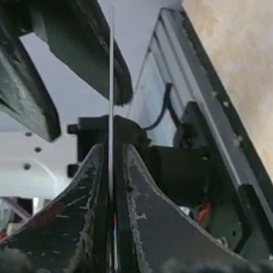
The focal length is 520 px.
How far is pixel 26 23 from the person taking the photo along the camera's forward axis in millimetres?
221

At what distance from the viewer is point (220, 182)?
1.727ft

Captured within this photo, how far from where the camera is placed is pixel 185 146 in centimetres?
61.2

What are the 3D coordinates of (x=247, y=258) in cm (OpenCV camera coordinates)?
(10.0, 10.8, 47.9)

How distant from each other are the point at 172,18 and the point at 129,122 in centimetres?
27.8

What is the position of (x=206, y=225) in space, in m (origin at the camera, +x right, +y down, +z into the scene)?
(0.072, 0.091, 0.544)

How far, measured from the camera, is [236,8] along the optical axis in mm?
539

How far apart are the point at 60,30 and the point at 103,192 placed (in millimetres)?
103

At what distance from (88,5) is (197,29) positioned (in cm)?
48.3

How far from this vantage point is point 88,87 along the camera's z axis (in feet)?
2.770

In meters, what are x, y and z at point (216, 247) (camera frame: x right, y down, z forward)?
(0.012, 0.017, 0.081)

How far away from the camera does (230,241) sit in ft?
1.625

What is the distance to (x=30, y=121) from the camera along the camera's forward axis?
16.8 cm

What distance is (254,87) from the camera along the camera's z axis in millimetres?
492

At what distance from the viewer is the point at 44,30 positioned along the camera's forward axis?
0.211m

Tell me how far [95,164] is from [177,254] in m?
0.052

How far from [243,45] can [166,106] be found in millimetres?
214
